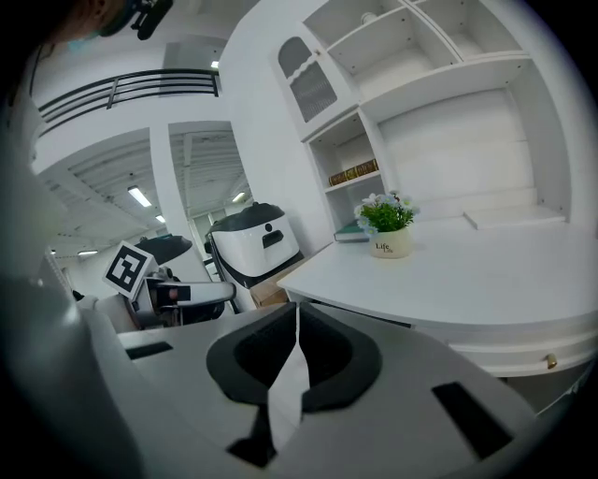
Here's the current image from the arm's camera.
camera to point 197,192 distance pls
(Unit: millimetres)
roughly 3793 millimetres

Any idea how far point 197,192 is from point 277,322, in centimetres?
roughly 513.4 centimetres

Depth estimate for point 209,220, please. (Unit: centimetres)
roughly 559.5 centimetres

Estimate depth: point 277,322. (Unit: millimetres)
roughly 82 millimetres

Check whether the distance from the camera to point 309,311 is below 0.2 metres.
yes

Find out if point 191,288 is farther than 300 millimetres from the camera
no

